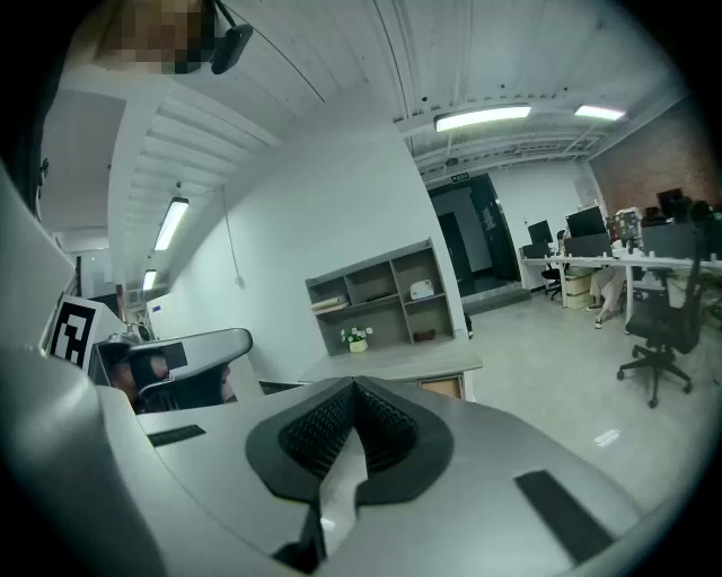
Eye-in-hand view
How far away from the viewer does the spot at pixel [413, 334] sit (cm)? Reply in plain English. It's 105.2 cm away.
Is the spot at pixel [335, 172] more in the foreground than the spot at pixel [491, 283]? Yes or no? Yes.
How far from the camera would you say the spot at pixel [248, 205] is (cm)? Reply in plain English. Close to 146.1 cm.
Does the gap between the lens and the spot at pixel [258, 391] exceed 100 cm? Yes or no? Yes.
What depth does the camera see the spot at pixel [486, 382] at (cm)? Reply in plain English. Close to 115.0 cm.
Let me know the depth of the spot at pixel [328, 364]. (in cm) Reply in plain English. 106.6 cm.
